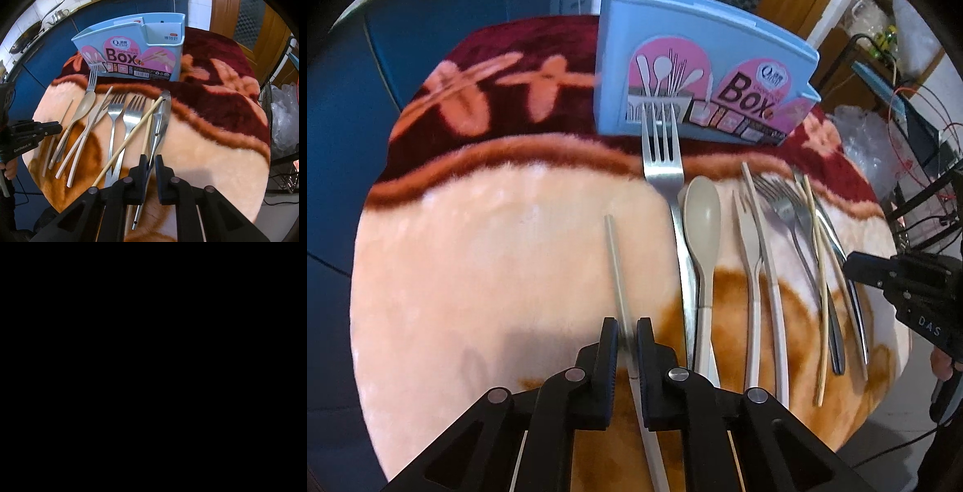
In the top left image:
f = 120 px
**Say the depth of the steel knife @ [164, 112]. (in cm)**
14.8cm

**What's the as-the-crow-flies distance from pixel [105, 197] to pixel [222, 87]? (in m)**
0.215m

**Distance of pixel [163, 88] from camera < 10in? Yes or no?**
Yes

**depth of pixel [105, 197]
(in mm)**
64mm

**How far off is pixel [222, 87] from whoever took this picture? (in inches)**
6.2in

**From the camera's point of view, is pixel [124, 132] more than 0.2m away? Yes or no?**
No

